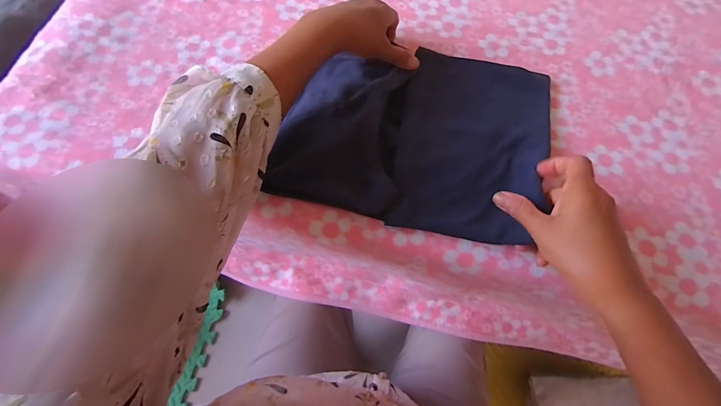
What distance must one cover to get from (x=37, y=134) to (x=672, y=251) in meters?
0.723

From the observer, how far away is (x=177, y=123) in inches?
10.33

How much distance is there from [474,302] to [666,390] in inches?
11.16

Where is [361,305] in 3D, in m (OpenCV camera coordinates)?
(0.001, 0.171, 0.562)

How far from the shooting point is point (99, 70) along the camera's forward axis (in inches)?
16.88

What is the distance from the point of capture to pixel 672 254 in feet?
1.177

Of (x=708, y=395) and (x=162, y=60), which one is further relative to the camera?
(x=162, y=60)

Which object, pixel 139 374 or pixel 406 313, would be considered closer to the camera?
pixel 139 374

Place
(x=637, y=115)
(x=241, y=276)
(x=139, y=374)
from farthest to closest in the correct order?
(x=241, y=276) > (x=637, y=115) > (x=139, y=374)

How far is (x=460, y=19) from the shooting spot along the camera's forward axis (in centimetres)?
48.8

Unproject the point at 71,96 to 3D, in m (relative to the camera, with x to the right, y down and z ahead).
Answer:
(-0.351, -0.129, 0.406)

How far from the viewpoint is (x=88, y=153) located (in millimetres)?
389

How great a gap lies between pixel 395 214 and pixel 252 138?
0.519 feet

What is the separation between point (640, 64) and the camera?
1.524 feet

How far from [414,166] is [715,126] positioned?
0.405 metres

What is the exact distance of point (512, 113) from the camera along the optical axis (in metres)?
0.408

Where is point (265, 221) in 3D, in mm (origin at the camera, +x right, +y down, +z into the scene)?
(-102, 19, 362)

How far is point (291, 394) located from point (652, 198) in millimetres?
447

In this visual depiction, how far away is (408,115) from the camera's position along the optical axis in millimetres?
399

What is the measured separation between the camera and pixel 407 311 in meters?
0.559

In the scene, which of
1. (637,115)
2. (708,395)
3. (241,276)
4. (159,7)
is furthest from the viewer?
(241,276)

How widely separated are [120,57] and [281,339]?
46.7cm

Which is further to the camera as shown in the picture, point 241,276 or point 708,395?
point 241,276
